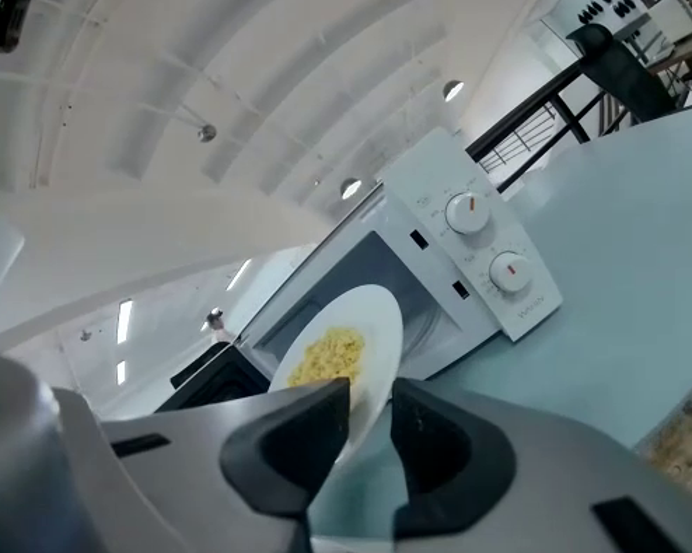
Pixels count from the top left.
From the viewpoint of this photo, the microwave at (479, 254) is 0.18 m away.
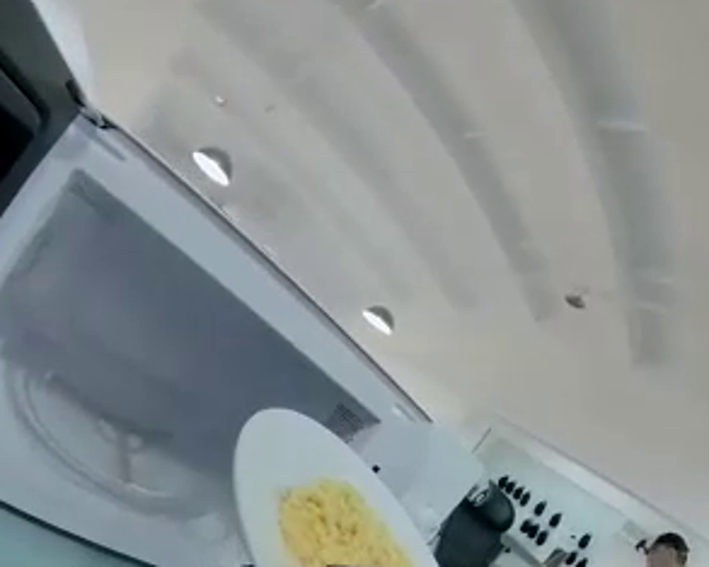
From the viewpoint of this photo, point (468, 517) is 1.34 m away.
